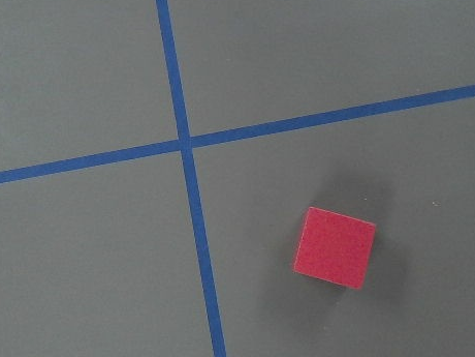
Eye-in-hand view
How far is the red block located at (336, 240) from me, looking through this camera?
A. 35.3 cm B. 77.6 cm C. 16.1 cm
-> A.
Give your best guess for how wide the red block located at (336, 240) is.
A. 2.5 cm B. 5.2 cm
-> B.
